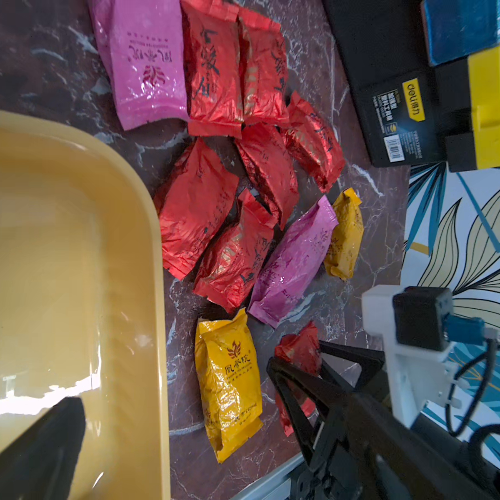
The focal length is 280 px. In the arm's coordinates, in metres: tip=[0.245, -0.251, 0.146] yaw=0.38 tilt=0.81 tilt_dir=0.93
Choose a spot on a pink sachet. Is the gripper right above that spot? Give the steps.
Pink sachet: pixel (288, 271)
Spot straight below the gripper: (90, 318)
Offset right in the image ≈ 0.187 m
Offset up in the image ≈ 0.013 m
Image right, in the arm's axes = (cos(yaw), sin(yaw)) = (cos(0.38), sin(0.38)) = (0.929, 0.371)
Image up, in the arm's axes = (-sin(yaw), cos(yaw)) = (-0.371, 0.929)
Move = offset right × image right + offset up × image up = 0.187 × (0.929, 0.371) + 0.013 × (-0.371, 0.929) = (0.169, 0.081) m
Goal = tip + move = (0.245, -0.251) + (0.169, 0.081) = (0.414, -0.170) m
Length of the move = √(0.169² + 0.081²) = 0.187 m
Lined up (within 0.02 m)? 0.187 ≥ 0.02, so no
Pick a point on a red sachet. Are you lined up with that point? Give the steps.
Red sachet: pixel (194, 198)
Spot straight below the gripper: (90, 318)
Offset right in the image ≈ 0.073 m
Offset up in the image ≈ 0.076 m
Image right, in the arm's axes = (cos(yaw), sin(yaw)) = (cos(0.38), sin(0.38)) = (0.929, 0.371)
Image up, in the arm's axes = (-sin(yaw), cos(yaw)) = (-0.371, 0.929)
Move = offset right × image right + offset up × image up = 0.073 × (0.929, 0.371) + 0.076 × (-0.371, 0.929) = (0.040, 0.098) m
Goal = tip + move = (0.245, -0.251) + (0.040, 0.098) = (0.285, -0.153) m
Length of the move = √(0.040² + 0.098²) = 0.106 m
Lined up (within 0.02 m)? 0.106 ≥ 0.02, so no
